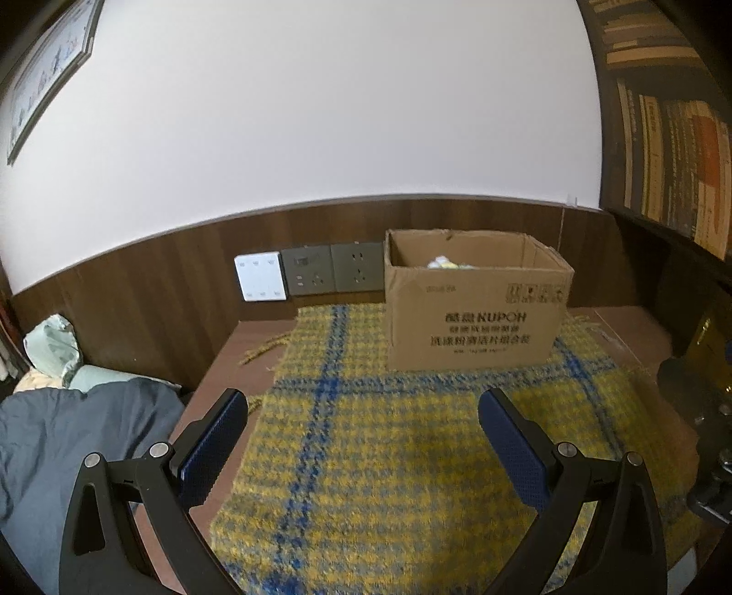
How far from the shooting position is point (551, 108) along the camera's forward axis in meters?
0.325

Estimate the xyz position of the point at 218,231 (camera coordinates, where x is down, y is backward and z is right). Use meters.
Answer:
(-0.142, -0.445, -0.259)

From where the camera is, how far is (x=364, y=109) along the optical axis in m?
0.369

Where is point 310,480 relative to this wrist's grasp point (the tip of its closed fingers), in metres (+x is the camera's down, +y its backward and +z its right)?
(0.136, -0.112, -0.052)

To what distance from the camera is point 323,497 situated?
0.226 m

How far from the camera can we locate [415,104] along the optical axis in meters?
0.359

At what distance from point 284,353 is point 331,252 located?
0.180 metres

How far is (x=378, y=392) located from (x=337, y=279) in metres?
0.215

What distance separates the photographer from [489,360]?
1.133 feet

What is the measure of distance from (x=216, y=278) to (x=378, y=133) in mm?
395

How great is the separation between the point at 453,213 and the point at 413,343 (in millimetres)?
220

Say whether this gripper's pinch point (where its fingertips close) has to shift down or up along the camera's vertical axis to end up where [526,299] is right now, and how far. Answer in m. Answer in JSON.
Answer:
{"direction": "up", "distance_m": 0.048}

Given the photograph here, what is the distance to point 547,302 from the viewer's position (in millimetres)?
288

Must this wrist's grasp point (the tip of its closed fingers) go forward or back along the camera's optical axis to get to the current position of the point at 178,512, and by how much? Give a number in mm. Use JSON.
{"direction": "back", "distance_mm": 91}

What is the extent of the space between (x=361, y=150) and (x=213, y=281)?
0.366 metres

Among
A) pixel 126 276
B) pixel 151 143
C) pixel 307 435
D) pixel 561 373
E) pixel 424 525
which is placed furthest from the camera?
pixel 126 276

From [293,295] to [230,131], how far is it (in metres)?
0.331

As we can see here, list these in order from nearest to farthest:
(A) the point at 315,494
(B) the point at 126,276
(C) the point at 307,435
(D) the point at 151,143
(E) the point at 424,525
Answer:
(E) the point at 424,525
(A) the point at 315,494
(C) the point at 307,435
(D) the point at 151,143
(B) the point at 126,276

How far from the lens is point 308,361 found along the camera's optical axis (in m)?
0.400

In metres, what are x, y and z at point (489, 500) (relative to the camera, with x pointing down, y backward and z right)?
(0.179, -0.201, 0.119)

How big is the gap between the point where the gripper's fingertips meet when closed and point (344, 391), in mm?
229

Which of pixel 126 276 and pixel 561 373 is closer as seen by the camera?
pixel 561 373

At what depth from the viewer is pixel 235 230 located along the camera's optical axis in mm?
443

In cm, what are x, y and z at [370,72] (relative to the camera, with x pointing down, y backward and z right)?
(-38.2, -33.3, 1.2)

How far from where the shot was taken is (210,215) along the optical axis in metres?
0.465

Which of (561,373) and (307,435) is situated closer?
(307,435)

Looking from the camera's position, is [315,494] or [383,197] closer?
[315,494]
